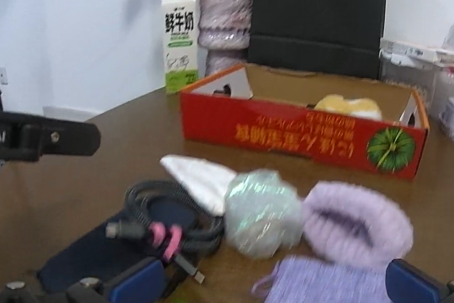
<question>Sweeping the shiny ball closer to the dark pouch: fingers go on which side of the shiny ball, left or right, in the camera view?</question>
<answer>Right</answer>
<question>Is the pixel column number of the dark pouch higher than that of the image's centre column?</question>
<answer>No</answer>
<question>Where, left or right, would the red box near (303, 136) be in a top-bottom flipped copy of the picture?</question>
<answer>Right</answer>
